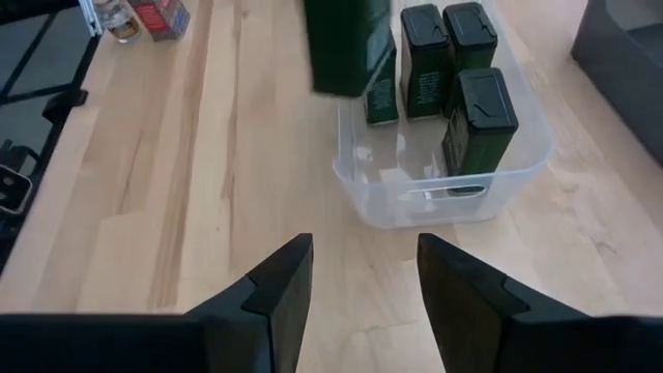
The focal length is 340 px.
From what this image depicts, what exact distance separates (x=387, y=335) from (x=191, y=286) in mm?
165

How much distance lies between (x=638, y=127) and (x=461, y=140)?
170 millimetres

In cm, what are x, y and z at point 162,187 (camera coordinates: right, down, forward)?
(-17.5, 0.0, 34.2)

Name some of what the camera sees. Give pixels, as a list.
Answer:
- clear tray [415, 202]

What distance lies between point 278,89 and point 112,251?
0.239 metres

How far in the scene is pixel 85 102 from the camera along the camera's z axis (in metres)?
0.440

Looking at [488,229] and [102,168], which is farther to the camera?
[102,168]

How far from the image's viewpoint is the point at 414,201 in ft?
0.792

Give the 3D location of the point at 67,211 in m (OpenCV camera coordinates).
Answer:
(-0.276, 0.025, 0.345)

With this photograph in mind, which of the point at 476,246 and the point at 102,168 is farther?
the point at 102,168

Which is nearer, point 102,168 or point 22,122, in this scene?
point 102,168

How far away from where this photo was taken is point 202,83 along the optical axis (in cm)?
41.9

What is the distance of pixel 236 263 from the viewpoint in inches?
11.17

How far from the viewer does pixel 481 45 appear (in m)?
0.254

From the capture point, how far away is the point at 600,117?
0.301 m

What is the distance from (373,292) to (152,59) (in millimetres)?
440

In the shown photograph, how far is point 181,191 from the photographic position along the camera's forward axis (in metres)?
0.334

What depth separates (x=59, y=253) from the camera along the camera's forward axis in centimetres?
31.9
